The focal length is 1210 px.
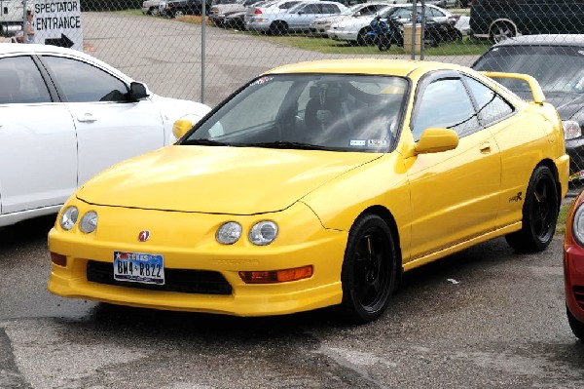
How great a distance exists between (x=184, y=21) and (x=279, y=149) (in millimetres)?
17097

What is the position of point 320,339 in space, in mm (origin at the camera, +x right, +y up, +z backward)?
(150, -756, -6309)

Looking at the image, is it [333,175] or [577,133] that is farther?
[577,133]

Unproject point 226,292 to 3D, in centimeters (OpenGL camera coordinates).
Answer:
(-33, -50, -611)

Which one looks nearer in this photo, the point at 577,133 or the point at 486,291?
the point at 486,291

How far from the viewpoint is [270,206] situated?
6184 millimetres

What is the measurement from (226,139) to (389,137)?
1036 mm

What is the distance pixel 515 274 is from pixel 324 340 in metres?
2.11

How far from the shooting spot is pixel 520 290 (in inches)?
295

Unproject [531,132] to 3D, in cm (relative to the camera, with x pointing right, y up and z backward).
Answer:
(167, 43, -841)

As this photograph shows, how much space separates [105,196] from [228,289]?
3.13 ft

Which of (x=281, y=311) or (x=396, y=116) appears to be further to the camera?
(x=396, y=116)

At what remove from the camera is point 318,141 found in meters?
7.18

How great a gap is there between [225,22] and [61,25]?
366 inches

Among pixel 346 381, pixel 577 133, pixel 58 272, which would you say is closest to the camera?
pixel 346 381

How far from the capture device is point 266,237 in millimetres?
6074

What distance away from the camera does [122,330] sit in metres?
6.50

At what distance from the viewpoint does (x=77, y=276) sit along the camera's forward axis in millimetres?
6449

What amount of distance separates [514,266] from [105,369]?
3415 mm

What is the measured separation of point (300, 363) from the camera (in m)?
5.88

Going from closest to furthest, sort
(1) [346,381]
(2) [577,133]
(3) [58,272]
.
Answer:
(1) [346,381], (3) [58,272], (2) [577,133]

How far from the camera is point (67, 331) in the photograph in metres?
6.50

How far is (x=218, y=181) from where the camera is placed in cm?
654
